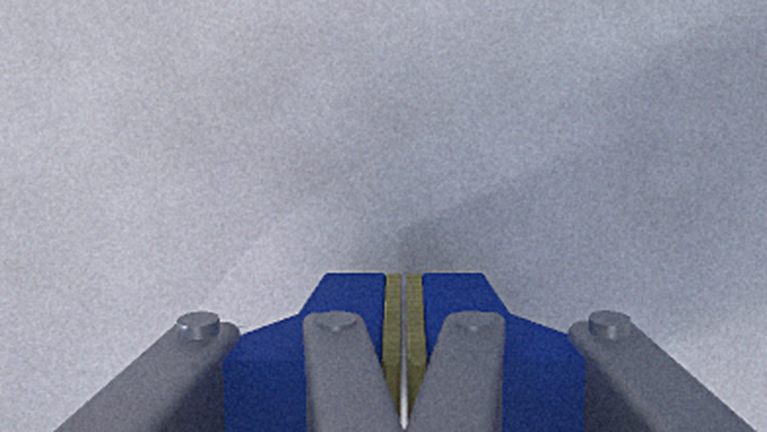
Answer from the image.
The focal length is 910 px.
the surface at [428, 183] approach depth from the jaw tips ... 0.2 inches.
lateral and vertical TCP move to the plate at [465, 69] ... 0.3 inches right, 1.6 inches up.
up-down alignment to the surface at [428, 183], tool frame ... 0.9 inches up.
